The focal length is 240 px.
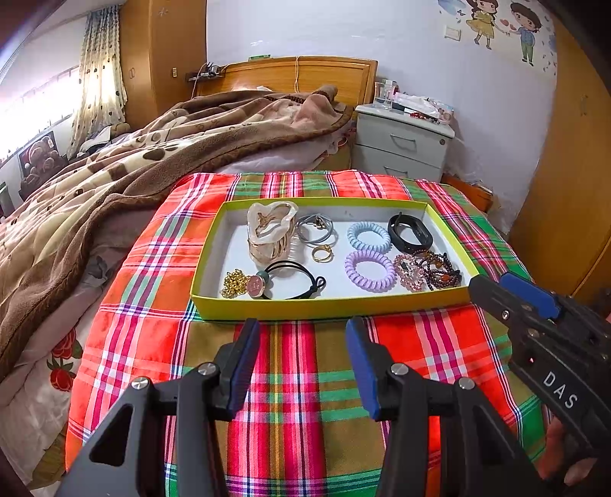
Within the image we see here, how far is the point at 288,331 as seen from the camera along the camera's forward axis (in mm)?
190

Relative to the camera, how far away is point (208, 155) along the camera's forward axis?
19.42 inches

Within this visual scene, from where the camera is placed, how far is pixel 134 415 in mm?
48

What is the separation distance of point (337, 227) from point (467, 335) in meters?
0.199

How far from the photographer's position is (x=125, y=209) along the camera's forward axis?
0.346 metres

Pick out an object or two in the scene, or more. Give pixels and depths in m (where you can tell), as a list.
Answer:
- gold ring (322, 254)
- brown blanket (114, 171): 0.551 m
- shallow yellow-green box (328, 303): 0.180 m
- blue coil tie (368, 235)
- grey nightstand (401, 145): 0.780 m
- plaid cloth (306, 382): 0.161 m

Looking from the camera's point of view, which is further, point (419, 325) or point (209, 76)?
point (209, 76)

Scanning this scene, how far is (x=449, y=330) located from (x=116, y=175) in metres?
0.905

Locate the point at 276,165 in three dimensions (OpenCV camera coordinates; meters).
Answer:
(-0.067, -0.255, 0.579)

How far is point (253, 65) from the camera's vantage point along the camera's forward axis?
3.833ft

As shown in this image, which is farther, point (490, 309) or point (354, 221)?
point (354, 221)

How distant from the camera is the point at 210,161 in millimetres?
483

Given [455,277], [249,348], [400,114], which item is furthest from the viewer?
[400,114]

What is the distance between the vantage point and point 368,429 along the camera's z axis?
0.434 feet

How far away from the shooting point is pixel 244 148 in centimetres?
53.0

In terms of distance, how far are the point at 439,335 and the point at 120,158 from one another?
1.067 m

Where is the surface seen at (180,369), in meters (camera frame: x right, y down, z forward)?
(-0.097, 0.086, 0.157)

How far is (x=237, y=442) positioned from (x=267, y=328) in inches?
3.84
